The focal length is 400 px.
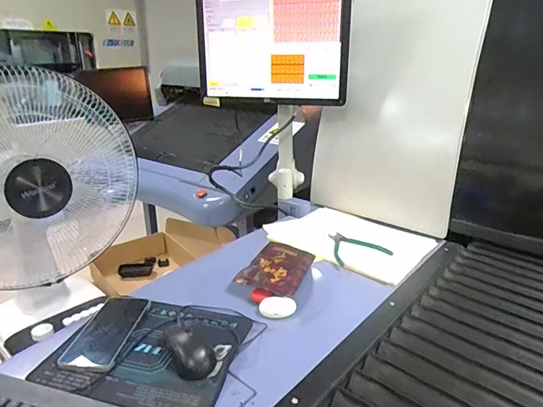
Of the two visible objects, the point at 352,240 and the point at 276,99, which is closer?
the point at 352,240

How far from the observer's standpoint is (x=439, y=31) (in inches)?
35.16

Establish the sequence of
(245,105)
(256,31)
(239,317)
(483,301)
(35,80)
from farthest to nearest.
(245,105)
(256,31)
(35,80)
(483,301)
(239,317)

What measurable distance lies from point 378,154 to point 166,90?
183.7cm

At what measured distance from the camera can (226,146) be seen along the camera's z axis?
2.044 meters

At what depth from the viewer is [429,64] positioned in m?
0.904

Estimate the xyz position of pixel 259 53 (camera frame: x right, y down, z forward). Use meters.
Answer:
(-0.030, -0.362, 0.964)

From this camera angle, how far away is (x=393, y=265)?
80.3 centimetres

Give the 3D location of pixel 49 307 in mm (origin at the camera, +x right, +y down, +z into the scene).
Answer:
(-581, 272, 1049)

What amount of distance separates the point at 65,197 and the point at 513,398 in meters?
0.902

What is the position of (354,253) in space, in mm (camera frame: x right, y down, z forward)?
(174, 105, 838)

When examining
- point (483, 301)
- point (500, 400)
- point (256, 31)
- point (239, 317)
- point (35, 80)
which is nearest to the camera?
point (500, 400)

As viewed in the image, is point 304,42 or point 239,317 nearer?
point 239,317

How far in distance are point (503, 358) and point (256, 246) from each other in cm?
49.0

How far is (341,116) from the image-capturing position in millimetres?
1025

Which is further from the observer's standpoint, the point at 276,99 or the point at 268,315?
the point at 276,99

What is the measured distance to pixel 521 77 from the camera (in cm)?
89.2

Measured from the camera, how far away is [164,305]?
2.251 ft

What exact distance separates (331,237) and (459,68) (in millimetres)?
463

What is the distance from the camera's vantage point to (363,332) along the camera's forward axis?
2.067 feet

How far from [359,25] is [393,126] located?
255mm

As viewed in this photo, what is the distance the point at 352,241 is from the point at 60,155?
71.1cm

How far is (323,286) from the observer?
0.757 m
